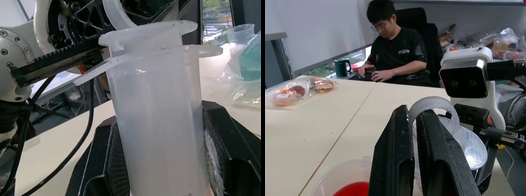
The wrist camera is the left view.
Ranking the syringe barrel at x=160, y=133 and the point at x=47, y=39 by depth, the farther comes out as the point at x=47, y=39.
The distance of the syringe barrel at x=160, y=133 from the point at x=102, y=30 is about 62 millimeters.
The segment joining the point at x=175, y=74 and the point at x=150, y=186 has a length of 43 millimeters.
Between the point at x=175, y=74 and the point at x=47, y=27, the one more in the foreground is the point at x=175, y=74.
